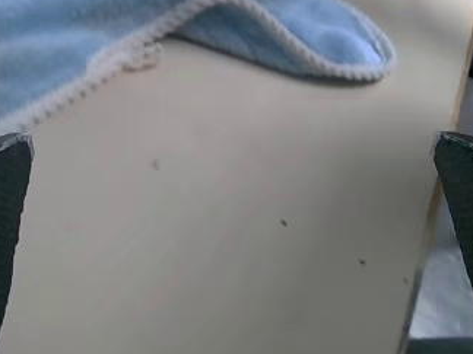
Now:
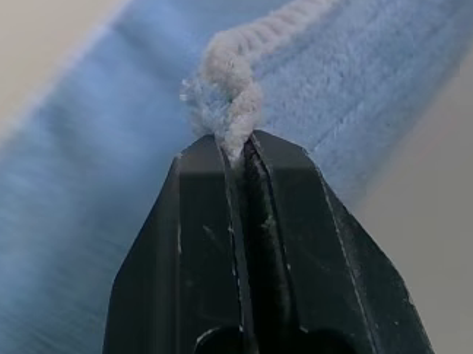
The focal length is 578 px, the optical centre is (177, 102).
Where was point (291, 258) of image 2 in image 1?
on the gripper
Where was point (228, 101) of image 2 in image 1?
moved
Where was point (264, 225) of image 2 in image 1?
on the gripper
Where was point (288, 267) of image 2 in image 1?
on the gripper
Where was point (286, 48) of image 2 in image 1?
moved
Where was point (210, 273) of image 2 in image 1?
on the gripper
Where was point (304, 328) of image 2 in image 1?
on the gripper
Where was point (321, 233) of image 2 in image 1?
on the gripper
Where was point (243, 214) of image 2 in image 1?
on the gripper
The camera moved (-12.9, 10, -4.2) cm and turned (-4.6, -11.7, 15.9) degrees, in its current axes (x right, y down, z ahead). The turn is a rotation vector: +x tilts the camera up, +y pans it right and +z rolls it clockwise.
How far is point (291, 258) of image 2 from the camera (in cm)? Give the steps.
Same point in image 1: it moves with the camera, so can't triangulate
Depth by eye ~ 6.4 cm
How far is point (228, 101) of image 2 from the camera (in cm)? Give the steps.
Same point in image 1: it moved, so can't triangulate
Depth by eye ~ 9.6 cm
